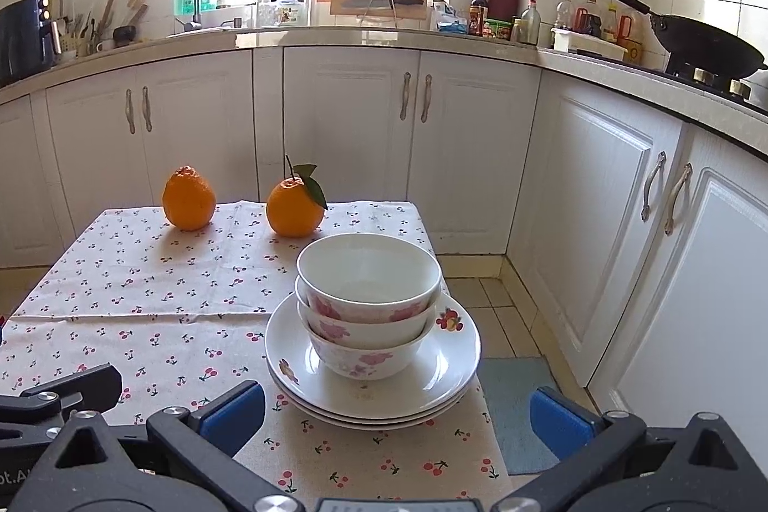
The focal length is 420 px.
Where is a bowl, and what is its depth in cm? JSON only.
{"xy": [364, 278], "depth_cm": 34.4}
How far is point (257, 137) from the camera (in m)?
1.10
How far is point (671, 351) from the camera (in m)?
0.65
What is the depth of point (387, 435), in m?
0.32
